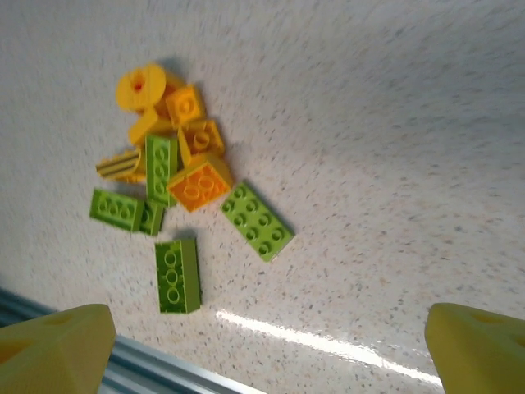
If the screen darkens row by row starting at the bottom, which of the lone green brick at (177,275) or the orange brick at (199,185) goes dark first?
the lone green brick
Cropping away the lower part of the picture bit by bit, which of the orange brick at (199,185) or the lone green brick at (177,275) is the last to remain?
the orange brick
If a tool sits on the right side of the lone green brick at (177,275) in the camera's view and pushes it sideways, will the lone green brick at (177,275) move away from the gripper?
yes
